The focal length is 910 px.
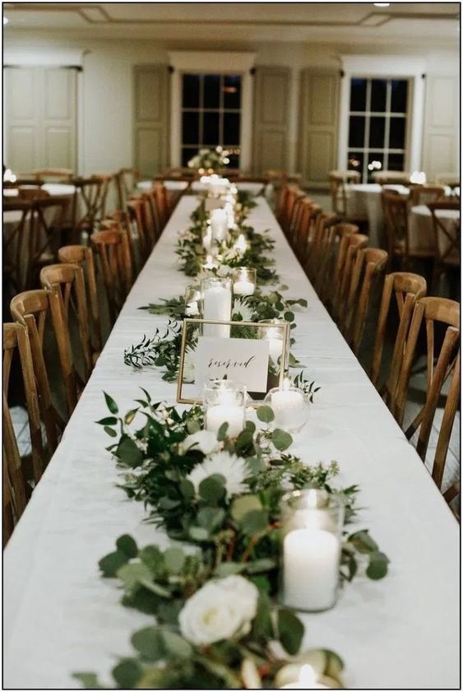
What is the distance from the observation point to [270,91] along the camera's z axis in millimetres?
12172

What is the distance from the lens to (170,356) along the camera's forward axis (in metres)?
2.53

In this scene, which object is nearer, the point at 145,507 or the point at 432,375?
the point at 145,507

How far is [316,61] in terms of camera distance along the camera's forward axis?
12.1m

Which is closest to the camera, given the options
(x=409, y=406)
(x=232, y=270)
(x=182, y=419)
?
(x=182, y=419)

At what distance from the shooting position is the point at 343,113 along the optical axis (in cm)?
1224

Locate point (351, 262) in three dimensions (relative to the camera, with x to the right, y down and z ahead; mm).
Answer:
(559, -386, 4219)

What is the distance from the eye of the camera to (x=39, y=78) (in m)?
12.1

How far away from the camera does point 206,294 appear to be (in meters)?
2.65

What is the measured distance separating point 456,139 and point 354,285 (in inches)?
353

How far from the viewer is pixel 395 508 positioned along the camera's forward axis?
64.0 inches

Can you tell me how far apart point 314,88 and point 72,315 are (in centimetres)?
674

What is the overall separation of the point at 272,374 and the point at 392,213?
19.7 feet

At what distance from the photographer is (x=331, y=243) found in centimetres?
509

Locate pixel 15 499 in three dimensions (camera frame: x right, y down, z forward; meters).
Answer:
(-0.55, 0.39, 2.32)

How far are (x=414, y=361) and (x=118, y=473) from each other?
4.02m

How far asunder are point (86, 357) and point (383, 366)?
94.2 inches

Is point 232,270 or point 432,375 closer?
point 432,375

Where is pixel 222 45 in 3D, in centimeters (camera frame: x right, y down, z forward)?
(-12, -400, 1207)

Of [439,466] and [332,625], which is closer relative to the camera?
[332,625]

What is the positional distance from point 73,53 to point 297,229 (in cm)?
640

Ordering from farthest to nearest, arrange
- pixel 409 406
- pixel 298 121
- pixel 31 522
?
pixel 298 121, pixel 409 406, pixel 31 522

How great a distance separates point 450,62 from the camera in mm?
12156
